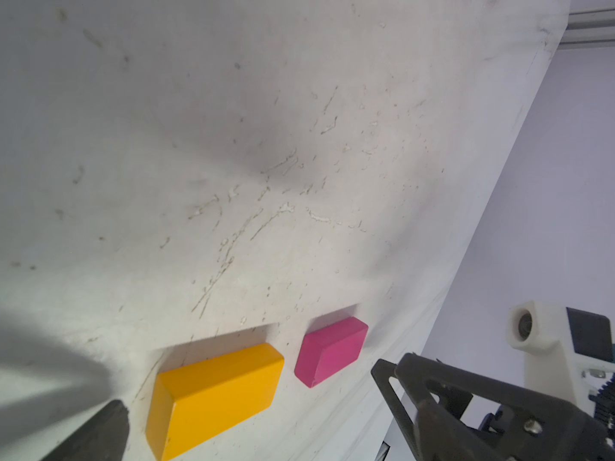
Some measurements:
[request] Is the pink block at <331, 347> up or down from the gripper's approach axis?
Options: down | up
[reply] down
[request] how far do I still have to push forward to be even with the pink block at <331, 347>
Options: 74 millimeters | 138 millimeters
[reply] 74 millimeters
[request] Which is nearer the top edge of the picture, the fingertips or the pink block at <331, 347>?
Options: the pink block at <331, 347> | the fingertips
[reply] the pink block at <331, 347>
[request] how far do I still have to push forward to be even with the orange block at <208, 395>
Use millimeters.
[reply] 15 millimeters.
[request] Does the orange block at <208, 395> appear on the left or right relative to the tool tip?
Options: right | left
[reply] left
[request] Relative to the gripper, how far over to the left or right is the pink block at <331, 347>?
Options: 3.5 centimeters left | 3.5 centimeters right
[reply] 3.5 centimeters right
